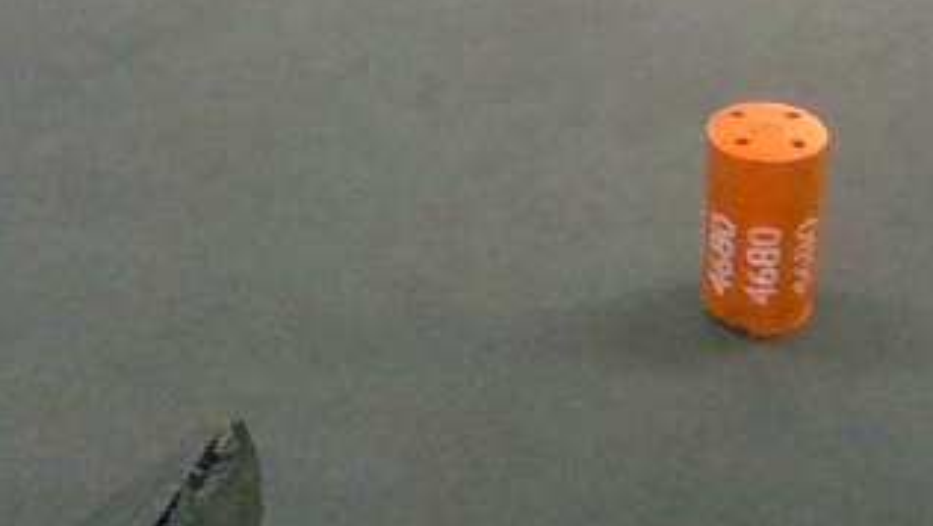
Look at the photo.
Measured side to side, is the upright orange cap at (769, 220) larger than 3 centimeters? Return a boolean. true
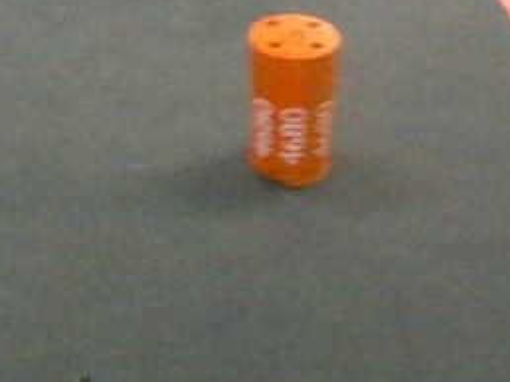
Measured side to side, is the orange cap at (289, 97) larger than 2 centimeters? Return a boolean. true
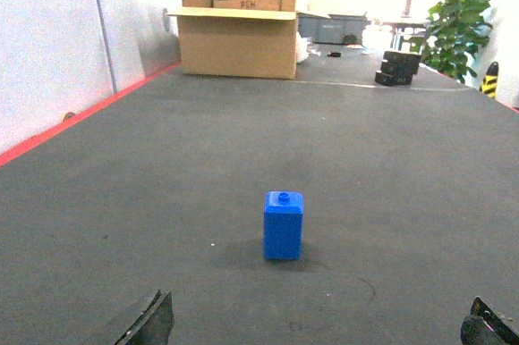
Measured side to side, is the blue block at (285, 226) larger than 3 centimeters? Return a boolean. true
